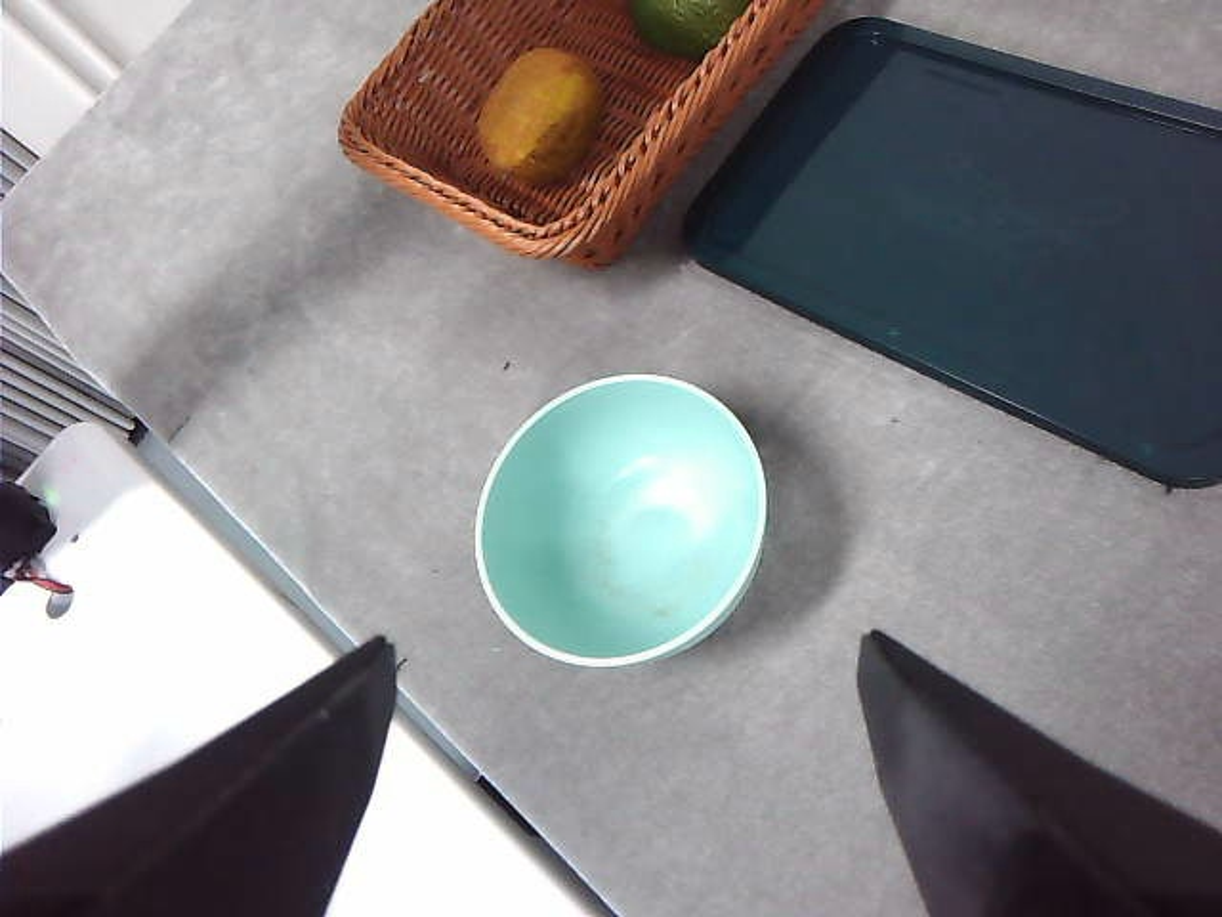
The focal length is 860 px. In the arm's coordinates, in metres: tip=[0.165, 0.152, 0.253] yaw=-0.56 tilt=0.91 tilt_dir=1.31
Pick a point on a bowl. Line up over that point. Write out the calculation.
Bowl: at (623, 516)
Where the gripper would land: (851, 818)
Error right in the picture ≈ -0.086 m
Error up in the picture ≈ 0.127 m
Picture right, in the arm's axes = (cos(yaw), sin(yaw)) = (cos(-0.56), sin(-0.56)) = (0.847, -0.531)
Picture up, in the arm's axes = (-sin(yaw), cos(yaw)) = (0.531, 0.847)
Move = error right × picture right + error up × picture up = -0.086 × (0.847, -0.531) + 0.127 × (0.531, 0.847) = (-0.005, 0.153) m
Target = tip + move = (0.165, 0.152) + (-0.005, 0.153) = (0.160, 0.305) m
Length of the move = √((-0.005)² + 0.153²) = 0.153 m
Lined up before the move (within 0.02 m)? 0.153 ≥ 0.02, so no
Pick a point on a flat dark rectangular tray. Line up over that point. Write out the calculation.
Flat dark rectangular tray: at (993, 247)
Where the gripper would land: (851, 818)
Error right in the picture ≈ 0.090 m
Error up in the picture ≈ 0.231 m
Picture right, in the arm's axes = (cos(yaw), sin(yaw)) = (cos(-0.56), sin(-0.56)) = (0.847, -0.531)
Picture up, in the arm's axes = (-sin(yaw), cos(yaw)) = (0.531, 0.847)
Move = error right × picture right + error up × picture up = 0.090 × (0.847, -0.531) + 0.231 × (0.531, 0.847) = (0.199, 0.148) m
Target = tip + move = (0.165, 0.152) + (0.199, 0.148) = (0.364, 0.300) m
Length of the move = √(0.199² + 0.148²) = 0.248 m
Lined up before the move (within 0.02 m)? 0.248 ≥ 0.02, so no
